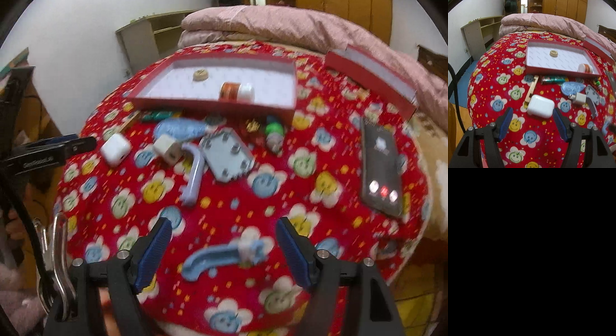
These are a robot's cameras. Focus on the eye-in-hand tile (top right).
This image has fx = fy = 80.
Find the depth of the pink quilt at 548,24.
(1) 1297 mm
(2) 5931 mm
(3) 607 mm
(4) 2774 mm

(3)

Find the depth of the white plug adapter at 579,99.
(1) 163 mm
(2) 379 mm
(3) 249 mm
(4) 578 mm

(1)

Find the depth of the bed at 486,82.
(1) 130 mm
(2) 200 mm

(2)

